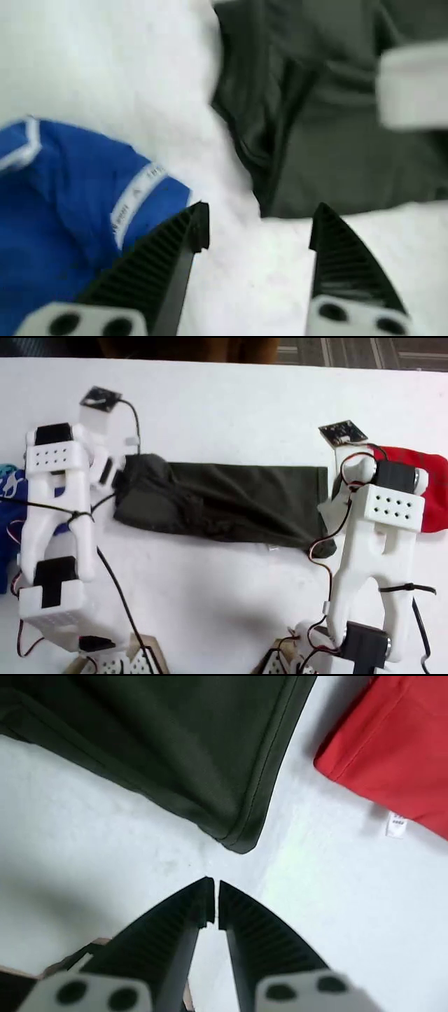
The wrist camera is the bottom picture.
What is the depth value of the small white label seen at (x=397, y=823)? [centimetres] A rough figure will do. Tell me briefly.
About 21 centimeters.

